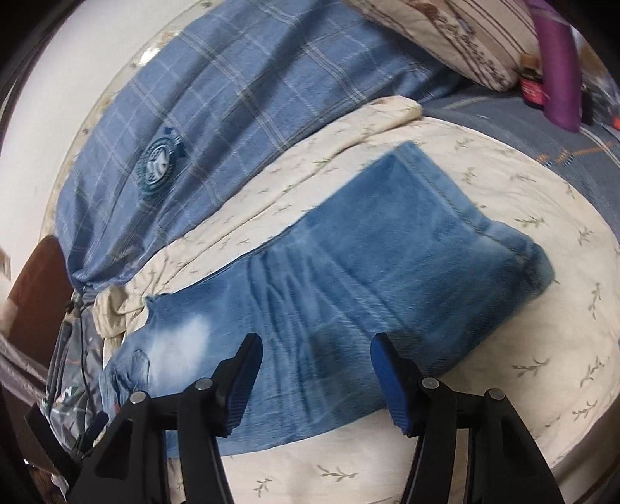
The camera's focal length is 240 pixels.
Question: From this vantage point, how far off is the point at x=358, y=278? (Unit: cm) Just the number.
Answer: 16.0

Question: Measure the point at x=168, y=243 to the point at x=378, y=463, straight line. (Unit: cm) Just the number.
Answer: 53.4

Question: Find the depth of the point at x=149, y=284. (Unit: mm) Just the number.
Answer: 450

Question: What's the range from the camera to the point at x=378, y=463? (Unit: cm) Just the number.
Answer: 10.3

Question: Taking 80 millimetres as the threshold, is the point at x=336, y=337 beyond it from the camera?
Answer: yes

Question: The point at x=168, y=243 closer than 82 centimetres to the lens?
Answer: yes

